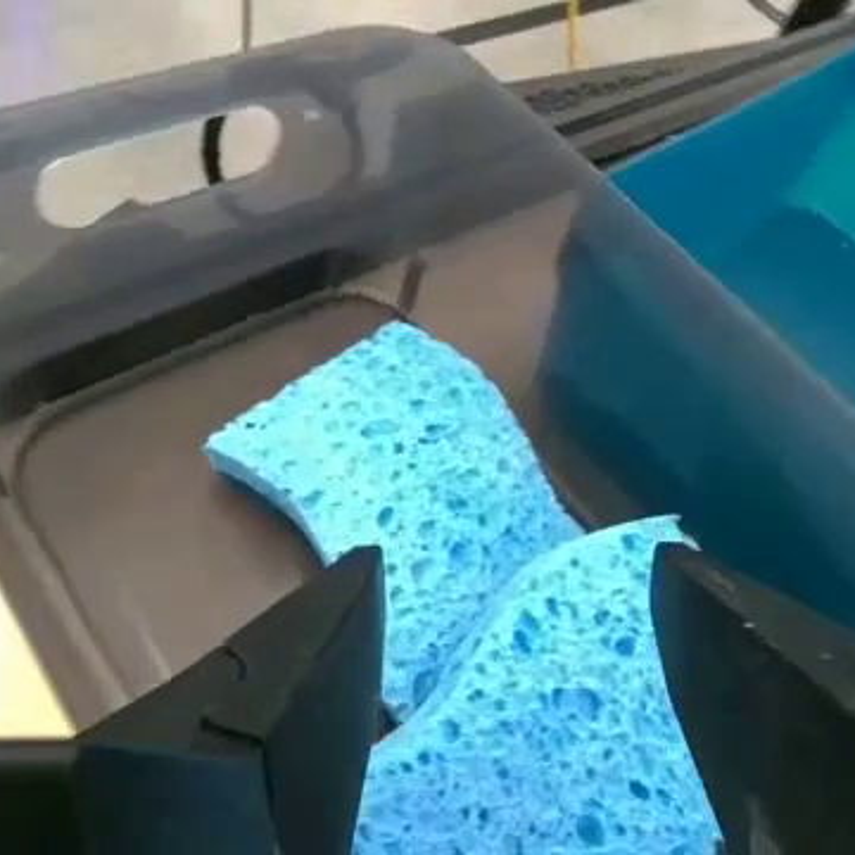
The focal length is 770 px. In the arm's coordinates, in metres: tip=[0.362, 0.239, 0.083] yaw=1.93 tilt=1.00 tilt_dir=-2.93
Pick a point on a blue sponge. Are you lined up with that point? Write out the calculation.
Blue sponge: at (568, 713)
Going straight down, the gripper lands at: (450, 666)
Error right in the picture ≈ 0.023 m
Error up in the picture ≈ -0.007 m
Picture right, in the arm's axes = (cos(yaw), sin(yaw)) = (cos(1.93), sin(1.93)) = (-0.352, 0.936)
Picture up, in the arm's axes = (-sin(yaw), cos(yaw)) = (-0.936, -0.352)
Move = error right × picture right + error up × picture up = 0.023 × (-0.352, 0.936) + (-0.007) × (-0.936, -0.352) = (-0.002, 0.024) m
Target = tip + move = (0.362, 0.239) + (-0.002, 0.024) = (0.360, 0.263) m
Length of the move = √((-0.002)² + 0.024²) = 0.024 m
Lined up (within 0.02 m)? 0.024 ≥ 0.02, so no
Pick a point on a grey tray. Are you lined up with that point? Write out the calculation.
Grey tray: at (129, 143)
Going straight down, the gripper lands at: (450, 666)
Error right in the picture ≈ -0.076 m
Error up in the picture ≈ 0.098 m
Picture right, in the arm's axes = (cos(yaw), sin(yaw)) = (cos(1.93), sin(1.93)) = (-0.352, 0.936)
Picture up, in the arm's axes = (-sin(yaw), cos(yaw)) = (-0.936, -0.352)
Move = error right × picture right + error up × picture up = -0.076 × (-0.352, 0.936) + 0.098 × (-0.936, -0.352) = (-0.065, -0.106) m
Target = tip + move = (0.362, 0.239) + (-0.065, -0.106) = (0.297, 0.133) m
Length of the move = √((-0.065)² + (-0.106)²) = 0.124 m
Lined up (within 0.02 m)? 0.124 ≥ 0.02, so no
